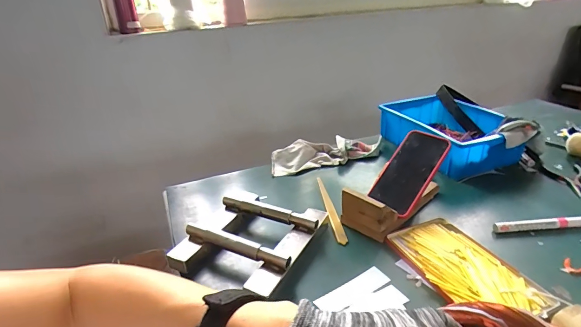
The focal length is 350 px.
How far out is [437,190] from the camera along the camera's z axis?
2.170 feet

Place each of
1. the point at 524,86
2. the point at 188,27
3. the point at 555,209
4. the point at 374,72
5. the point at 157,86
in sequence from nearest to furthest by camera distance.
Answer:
the point at 555,209
the point at 188,27
the point at 157,86
the point at 374,72
the point at 524,86

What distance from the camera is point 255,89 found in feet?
4.376

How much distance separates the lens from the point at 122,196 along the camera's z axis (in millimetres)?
1415

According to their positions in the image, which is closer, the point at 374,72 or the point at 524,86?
the point at 374,72

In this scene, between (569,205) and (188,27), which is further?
(188,27)

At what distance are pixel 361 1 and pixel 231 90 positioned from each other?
1.886ft

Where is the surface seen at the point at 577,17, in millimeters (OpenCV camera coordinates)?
(1245, -635, 1525)

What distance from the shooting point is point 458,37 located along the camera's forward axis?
1.395 metres

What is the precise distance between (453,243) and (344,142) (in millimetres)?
338

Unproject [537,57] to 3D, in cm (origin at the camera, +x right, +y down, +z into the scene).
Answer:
(106.4, -45.8, 151.5)

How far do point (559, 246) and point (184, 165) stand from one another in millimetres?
1274

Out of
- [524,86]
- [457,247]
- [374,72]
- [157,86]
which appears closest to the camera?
[457,247]

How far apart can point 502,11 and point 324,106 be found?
808 mm

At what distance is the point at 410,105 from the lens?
3.032 feet

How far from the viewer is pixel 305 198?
0.686m

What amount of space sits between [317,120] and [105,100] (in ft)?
2.512

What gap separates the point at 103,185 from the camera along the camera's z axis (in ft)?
4.568

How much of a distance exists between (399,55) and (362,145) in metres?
0.691

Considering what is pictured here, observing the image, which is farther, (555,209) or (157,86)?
(157,86)

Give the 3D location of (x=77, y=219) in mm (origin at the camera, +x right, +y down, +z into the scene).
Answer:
(-830, 219, 1370)

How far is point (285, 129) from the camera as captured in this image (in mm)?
1385

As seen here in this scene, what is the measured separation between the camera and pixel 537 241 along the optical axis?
1.762ft
